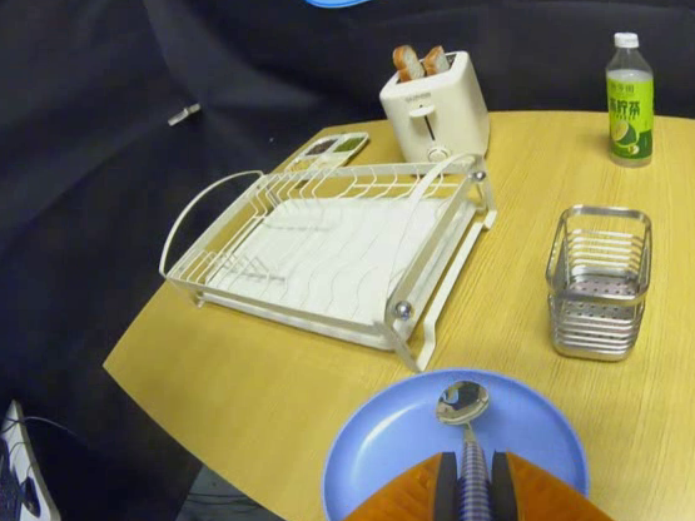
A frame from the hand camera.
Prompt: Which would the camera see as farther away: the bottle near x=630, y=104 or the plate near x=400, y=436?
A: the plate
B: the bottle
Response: B

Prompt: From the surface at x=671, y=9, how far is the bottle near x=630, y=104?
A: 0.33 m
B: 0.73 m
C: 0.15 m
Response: A

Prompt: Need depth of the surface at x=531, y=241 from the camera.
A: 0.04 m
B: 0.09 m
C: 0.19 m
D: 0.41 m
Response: D

